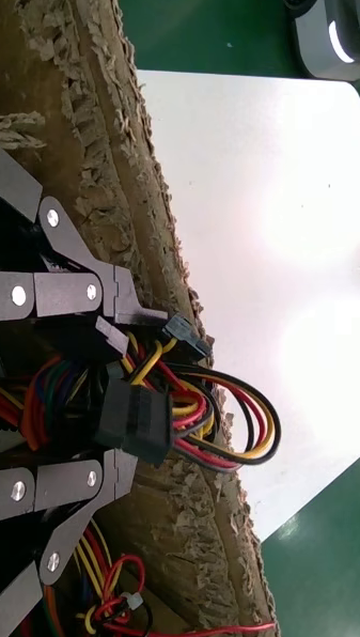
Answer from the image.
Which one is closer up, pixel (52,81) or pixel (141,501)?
Pixel (52,81)

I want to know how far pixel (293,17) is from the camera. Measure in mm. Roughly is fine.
Roughly 1564 millimeters

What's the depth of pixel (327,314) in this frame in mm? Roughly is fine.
Roughly 706 millimeters

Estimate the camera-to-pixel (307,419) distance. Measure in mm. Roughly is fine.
Roughly 662 millimeters

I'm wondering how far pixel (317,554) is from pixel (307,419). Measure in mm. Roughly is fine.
Roughly 1248 millimeters

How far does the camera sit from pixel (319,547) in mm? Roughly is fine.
Roughly 1658 millimeters

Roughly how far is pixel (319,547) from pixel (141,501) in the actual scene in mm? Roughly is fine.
Roughly 1717 millimeters

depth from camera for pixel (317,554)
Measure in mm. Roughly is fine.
Roughly 1643 millimeters

